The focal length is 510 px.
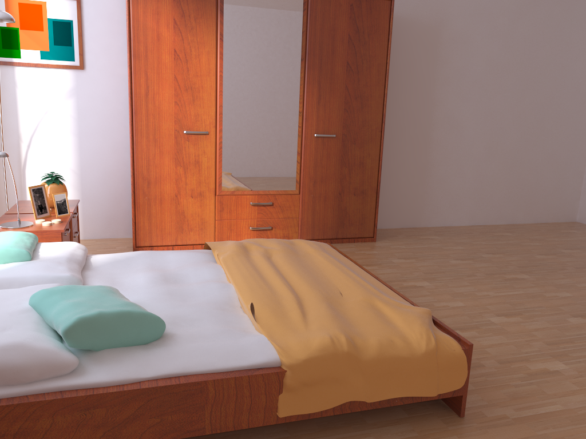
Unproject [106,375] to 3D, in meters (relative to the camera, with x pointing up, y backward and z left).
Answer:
(-0.46, -1.51, 0.55)

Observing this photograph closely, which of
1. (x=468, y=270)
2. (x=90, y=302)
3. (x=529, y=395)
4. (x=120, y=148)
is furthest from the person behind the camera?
(x=120, y=148)

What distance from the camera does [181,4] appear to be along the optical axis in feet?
11.6

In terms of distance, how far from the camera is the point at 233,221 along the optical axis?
3995 mm

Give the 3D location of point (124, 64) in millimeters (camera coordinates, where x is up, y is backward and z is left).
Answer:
(1204, -3933, 1306)

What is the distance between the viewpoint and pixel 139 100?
3.59 m

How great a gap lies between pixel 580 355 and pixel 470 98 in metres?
3.11

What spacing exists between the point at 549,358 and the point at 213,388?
1.68m

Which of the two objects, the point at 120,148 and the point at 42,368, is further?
the point at 120,148

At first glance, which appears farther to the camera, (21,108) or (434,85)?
(434,85)

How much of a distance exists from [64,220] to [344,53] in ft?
7.88

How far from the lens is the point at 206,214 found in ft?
12.8

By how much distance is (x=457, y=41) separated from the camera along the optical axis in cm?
474

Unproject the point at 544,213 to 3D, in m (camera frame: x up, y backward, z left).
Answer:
(0.07, -5.49, -2.72)

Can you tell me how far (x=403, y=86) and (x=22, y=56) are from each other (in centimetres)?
315

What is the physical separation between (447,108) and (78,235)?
3.47 metres

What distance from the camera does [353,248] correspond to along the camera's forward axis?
4179 mm

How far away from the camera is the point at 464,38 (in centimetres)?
476

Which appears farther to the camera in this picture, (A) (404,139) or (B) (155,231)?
(A) (404,139)

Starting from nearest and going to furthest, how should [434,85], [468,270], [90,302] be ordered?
1. [90,302]
2. [468,270]
3. [434,85]

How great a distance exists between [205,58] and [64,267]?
2.05 m

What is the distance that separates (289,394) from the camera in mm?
1639

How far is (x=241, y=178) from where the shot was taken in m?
3.93
